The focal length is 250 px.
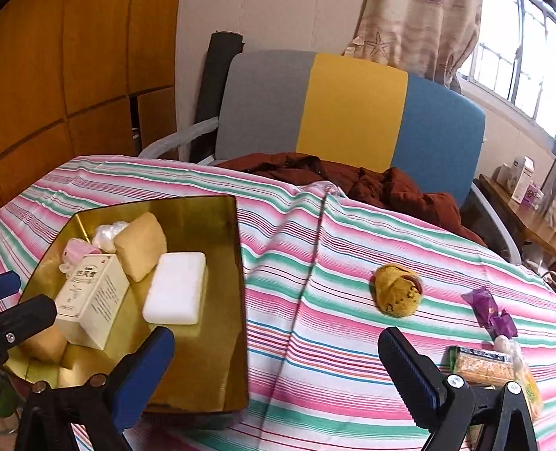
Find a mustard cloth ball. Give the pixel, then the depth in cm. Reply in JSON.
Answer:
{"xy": [398, 292], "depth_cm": 24.8}

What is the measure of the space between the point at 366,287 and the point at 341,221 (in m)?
0.14

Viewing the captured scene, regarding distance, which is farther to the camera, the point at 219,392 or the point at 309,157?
the point at 309,157

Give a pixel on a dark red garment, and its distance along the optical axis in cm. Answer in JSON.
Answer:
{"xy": [356, 180], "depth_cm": 82.9}

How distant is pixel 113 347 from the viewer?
0.19m

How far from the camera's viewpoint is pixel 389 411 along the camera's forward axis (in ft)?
0.55

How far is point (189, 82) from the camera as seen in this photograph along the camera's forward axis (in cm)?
126.2

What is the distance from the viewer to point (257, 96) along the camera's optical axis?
3.107 ft

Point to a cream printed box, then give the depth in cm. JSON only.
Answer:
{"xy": [92, 300], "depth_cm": 17.8}

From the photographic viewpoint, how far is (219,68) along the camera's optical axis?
101.0cm

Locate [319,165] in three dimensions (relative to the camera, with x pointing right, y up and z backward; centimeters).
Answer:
(12.1, 17.8, -69.4)

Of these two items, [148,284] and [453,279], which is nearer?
[148,284]

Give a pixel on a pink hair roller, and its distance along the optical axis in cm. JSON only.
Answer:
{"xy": [78, 252], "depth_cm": 25.2}

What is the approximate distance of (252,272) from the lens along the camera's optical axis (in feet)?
0.98

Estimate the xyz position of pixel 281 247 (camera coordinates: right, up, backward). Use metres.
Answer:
(0.005, -0.030, -0.331)

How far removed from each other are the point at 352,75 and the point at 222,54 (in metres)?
0.64

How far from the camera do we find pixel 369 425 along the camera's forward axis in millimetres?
156

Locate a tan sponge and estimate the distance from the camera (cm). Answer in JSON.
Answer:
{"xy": [140, 246], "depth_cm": 25.9}

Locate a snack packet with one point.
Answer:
(484, 365)

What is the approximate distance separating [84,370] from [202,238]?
0.785ft

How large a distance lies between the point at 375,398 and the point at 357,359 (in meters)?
0.05

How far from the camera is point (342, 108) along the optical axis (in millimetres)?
855

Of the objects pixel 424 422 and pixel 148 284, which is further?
pixel 148 284
